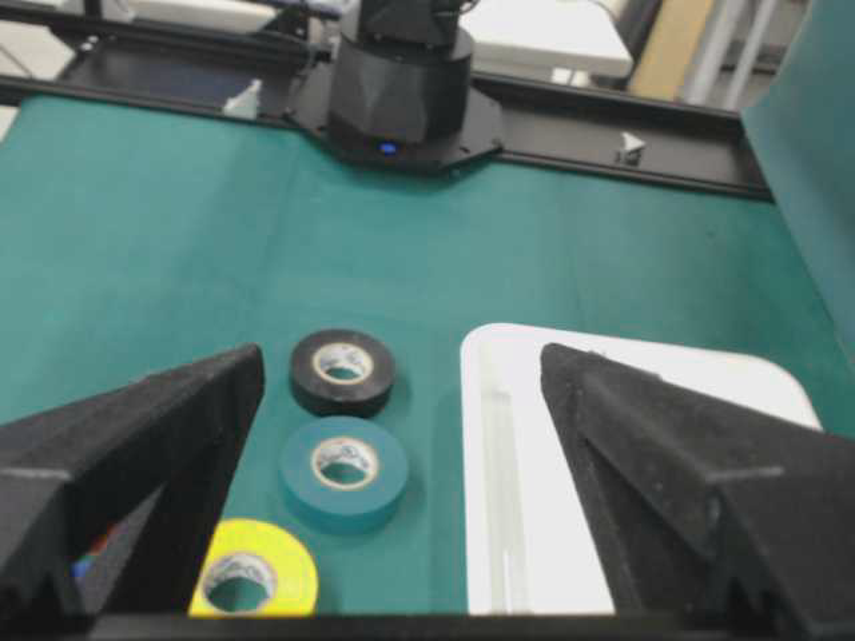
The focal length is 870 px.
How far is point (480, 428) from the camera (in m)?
0.47
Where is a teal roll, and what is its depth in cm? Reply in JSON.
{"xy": [342, 466], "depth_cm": 49.1}
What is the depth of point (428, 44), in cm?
74.2
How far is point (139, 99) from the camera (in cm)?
76.5
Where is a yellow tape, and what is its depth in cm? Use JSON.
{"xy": [254, 550], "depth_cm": 42.1}
